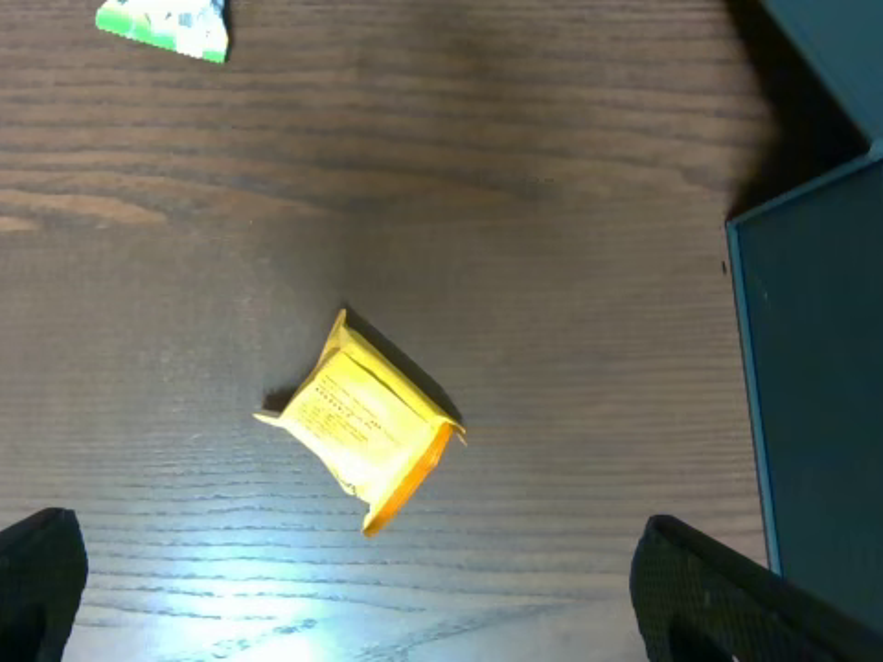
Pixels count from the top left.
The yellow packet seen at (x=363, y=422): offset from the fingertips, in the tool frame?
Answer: 0.4 centimetres right, then 6.6 centimetres down, then 13.0 centimetres forward
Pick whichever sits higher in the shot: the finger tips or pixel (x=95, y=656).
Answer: the finger tips
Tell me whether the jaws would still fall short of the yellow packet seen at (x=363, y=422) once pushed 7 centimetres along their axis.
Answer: yes
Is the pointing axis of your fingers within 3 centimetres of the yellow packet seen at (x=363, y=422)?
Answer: no
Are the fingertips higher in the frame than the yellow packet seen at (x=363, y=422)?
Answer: no
